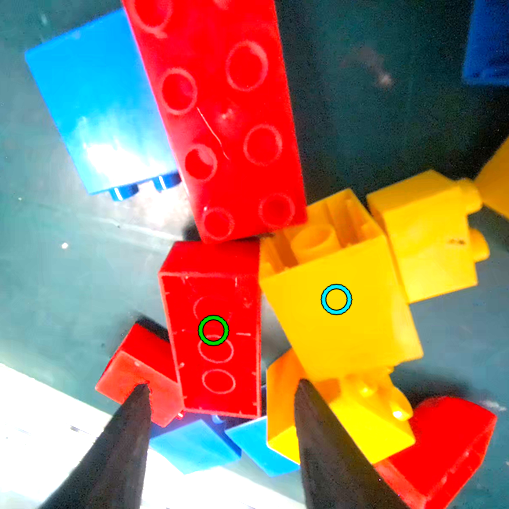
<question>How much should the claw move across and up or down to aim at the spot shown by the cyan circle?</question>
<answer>right by 0.034m; up by 0.039m</answer>
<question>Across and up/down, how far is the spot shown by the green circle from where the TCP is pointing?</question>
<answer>right by 0.001m; up by 0.018m</answer>
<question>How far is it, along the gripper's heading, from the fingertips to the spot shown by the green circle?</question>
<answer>0.013m</answer>
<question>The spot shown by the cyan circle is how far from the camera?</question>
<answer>0.079m</answer>
